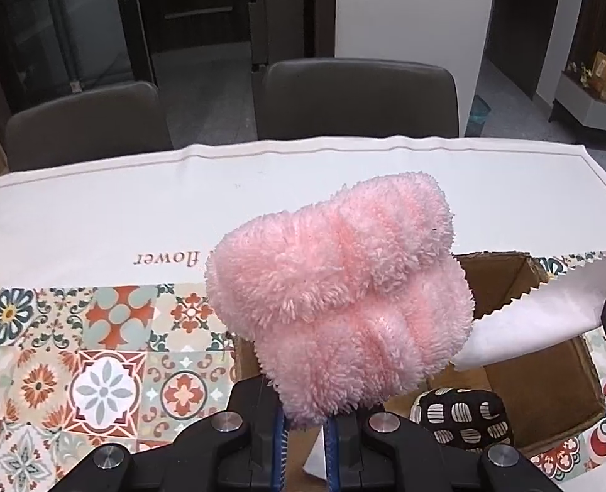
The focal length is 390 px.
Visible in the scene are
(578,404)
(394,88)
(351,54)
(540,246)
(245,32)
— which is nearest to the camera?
(578,404)

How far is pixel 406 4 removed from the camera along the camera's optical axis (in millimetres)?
1162

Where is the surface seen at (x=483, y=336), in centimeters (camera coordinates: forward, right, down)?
(14.1, 7.2, 3.6)

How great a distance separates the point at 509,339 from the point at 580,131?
268.5 cm

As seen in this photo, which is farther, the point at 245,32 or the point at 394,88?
the point at 245,32

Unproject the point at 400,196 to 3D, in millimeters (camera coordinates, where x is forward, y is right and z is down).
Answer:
(85, 22, -11)

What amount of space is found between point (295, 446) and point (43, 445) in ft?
0.901

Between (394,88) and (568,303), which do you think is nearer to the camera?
(568,303)

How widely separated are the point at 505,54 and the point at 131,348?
3.612m

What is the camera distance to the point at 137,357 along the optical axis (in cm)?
38.5

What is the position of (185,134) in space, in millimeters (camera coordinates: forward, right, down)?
(2038, -660, -628)

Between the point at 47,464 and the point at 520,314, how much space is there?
1.431 ft

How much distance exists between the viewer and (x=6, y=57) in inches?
48.70

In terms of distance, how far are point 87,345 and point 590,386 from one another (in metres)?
0.492

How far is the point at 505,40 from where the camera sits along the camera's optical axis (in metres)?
2.722

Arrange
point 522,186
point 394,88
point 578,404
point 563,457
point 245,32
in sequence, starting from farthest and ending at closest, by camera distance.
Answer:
point 245,32, point 394,88, point 522,186, point 563,457, point 578,404

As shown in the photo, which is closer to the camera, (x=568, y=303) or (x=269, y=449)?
(x=269, y=449)

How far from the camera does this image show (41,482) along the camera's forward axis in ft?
0.903

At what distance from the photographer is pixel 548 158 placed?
64.5cm

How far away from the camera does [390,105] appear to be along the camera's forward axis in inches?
26.41

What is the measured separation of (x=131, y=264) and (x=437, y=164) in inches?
19.67

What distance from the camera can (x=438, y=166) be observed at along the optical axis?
24.09 inches

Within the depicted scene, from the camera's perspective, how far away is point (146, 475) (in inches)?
2.50
